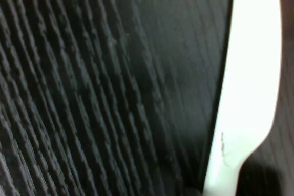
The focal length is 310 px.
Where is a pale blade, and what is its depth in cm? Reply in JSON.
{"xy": [245, 102], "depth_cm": 11.6}
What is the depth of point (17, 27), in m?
0.101
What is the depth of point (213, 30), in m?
0.111
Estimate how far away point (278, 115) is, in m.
0.121
